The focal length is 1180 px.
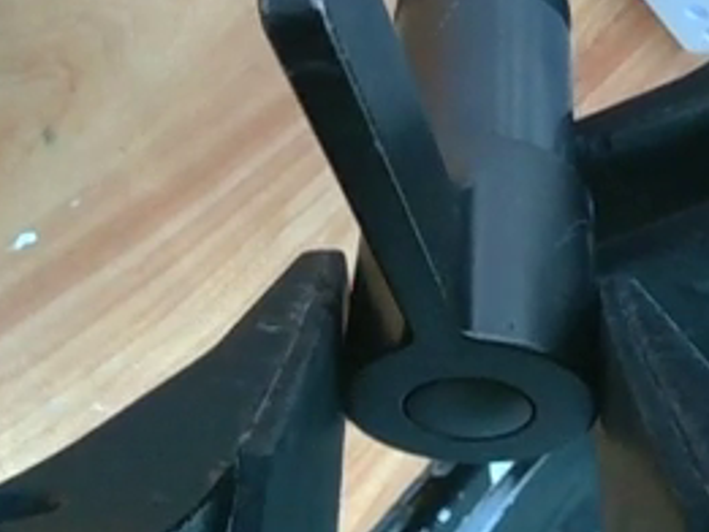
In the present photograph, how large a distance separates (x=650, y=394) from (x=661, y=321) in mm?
19

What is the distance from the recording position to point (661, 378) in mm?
104

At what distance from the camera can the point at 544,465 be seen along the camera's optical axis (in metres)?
0.423

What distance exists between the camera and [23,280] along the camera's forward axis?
29.2 centimetres

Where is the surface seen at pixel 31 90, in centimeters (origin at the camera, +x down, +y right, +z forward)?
(-4.3, -7.7, 29.0)

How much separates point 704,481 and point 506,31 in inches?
3.26

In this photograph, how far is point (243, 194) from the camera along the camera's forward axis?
33.3 cm

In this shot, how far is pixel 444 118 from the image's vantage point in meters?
0.140

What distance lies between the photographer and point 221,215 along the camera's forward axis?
328 mm

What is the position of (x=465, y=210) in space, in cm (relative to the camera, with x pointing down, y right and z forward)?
(-0.6, 1.3, 13.0)

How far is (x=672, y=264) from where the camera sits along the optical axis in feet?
0.516

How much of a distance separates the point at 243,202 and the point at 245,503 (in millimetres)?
256

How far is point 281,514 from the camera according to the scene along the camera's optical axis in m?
0.075

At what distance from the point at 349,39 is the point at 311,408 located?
30mm

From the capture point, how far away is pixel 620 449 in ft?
0.289

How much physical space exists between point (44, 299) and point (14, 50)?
61 millimetres

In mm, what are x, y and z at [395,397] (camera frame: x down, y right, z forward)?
(14, 5, 130)

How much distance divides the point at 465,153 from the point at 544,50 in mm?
25
